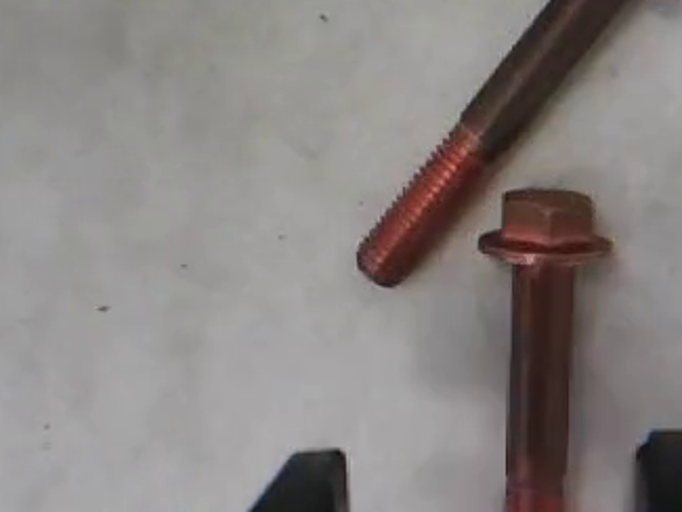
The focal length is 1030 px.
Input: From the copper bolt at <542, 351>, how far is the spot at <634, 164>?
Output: 0.034 metres
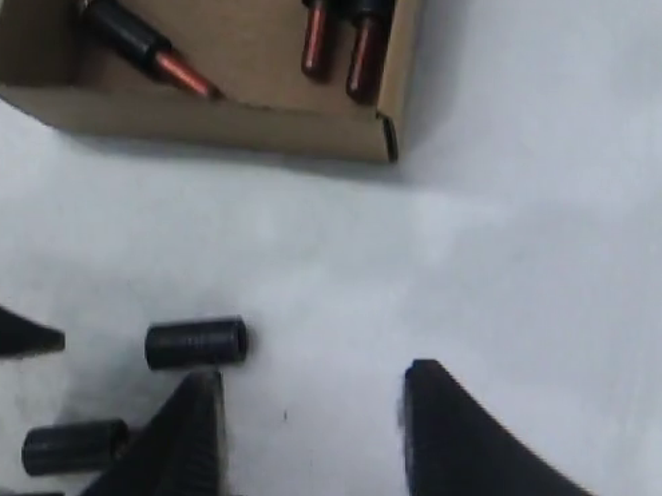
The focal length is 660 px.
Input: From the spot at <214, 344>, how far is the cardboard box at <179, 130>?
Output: 0.089 metres
